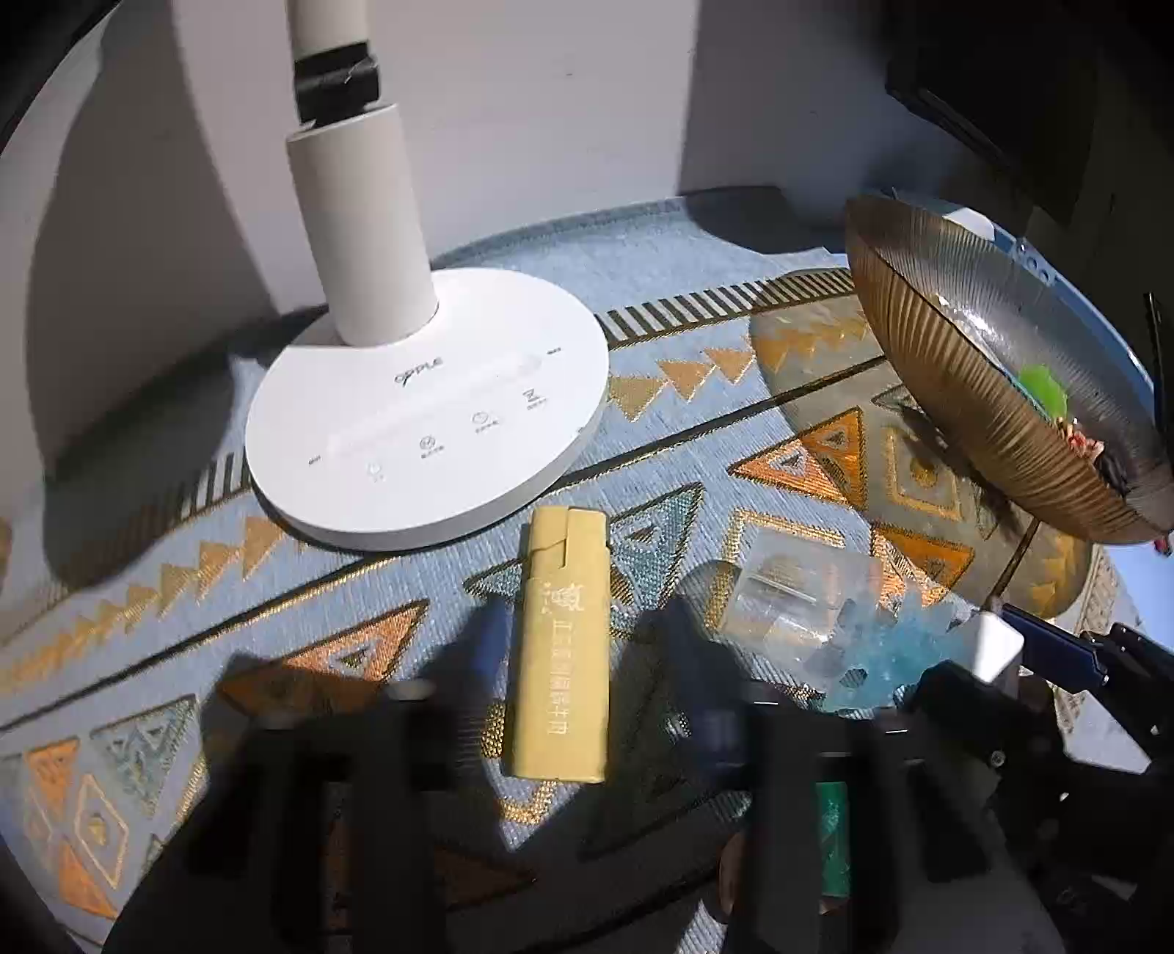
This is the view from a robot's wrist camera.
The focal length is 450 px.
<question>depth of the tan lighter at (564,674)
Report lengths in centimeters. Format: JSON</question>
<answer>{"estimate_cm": 10.7}</answer>
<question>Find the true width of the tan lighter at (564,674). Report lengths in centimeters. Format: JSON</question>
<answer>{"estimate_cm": 2.3}</answer>
